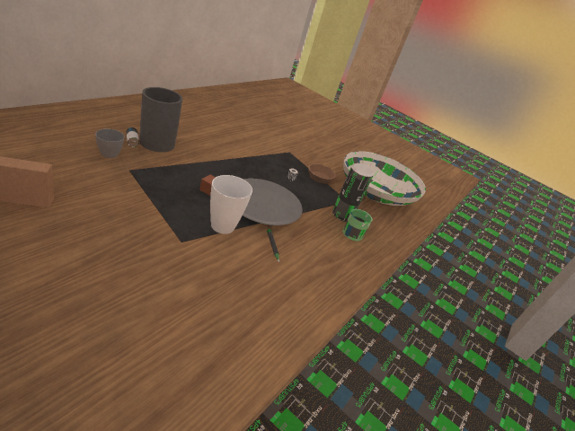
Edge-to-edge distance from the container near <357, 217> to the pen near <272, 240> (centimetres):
17.7
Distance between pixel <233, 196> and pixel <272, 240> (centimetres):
11.8
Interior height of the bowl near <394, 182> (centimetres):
5.7
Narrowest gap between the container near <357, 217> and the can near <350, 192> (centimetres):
1.5
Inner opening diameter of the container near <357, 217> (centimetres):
4.6
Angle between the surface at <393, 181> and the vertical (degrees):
58
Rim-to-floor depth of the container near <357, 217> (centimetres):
5.0
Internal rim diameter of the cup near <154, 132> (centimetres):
7.9
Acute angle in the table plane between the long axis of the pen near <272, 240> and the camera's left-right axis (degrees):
75
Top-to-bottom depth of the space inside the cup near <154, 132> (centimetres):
12.2
